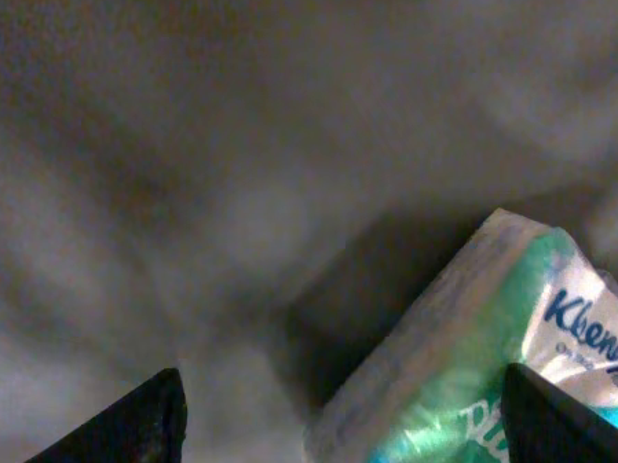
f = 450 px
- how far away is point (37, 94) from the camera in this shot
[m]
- I'd say 0.090 m.
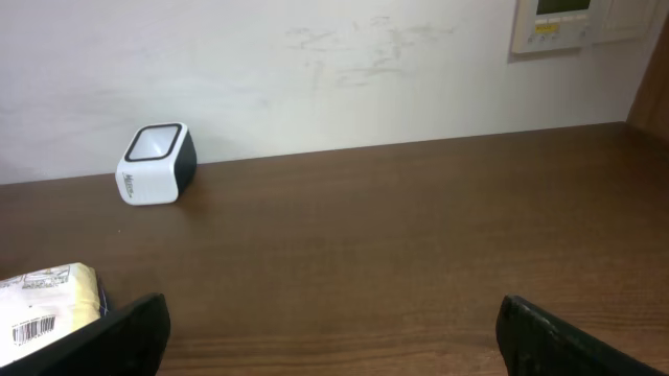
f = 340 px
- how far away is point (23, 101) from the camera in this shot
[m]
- I'd say 0.572 m.
